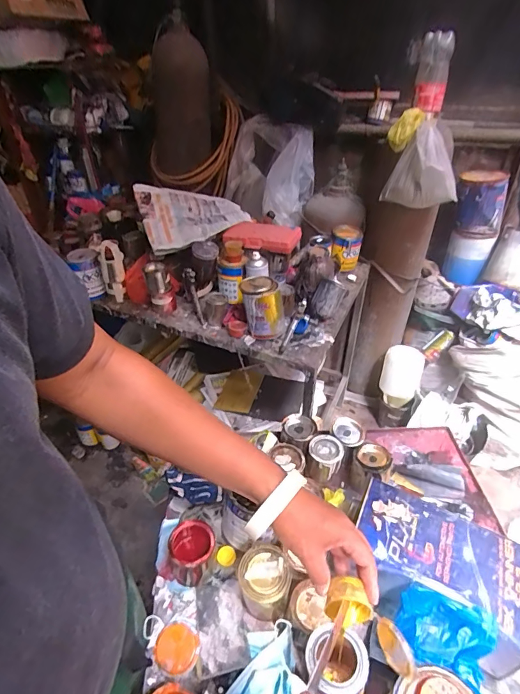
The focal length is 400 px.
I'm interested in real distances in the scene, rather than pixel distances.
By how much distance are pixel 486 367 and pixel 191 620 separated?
4.543 ft

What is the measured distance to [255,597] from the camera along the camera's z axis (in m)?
0.537

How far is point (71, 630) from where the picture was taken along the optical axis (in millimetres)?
286

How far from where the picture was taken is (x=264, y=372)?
164.4cm

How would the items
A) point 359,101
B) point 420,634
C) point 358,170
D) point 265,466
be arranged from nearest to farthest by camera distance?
point 265,466 < point 420,634 < point 359,101 < point 358,170

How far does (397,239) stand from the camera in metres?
1.551

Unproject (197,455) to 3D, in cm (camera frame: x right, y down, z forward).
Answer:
(-6.7, 11.7, 43.4)

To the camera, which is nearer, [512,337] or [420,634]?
[420,634]

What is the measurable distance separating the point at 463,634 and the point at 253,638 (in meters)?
0.291

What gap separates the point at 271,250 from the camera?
1.206 meters

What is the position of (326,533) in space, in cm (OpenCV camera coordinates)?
(6.9, 19.6, 42.4)

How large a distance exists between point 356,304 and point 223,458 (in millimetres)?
1329

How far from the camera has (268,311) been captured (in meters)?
1.068

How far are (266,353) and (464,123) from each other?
121.9cm

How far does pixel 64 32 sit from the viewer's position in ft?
5.364

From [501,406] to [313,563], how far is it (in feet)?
4.787

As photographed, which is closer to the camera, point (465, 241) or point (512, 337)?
point (512, 337)

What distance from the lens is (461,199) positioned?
59.13 inches

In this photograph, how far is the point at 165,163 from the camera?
1794 millimetres

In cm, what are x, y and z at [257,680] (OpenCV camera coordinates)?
(-0.4, 45.3, 54.8)

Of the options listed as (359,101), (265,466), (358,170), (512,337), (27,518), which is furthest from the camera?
(358,170)

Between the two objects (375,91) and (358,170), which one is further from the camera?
(358,170)

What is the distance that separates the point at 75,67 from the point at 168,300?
1.207 m
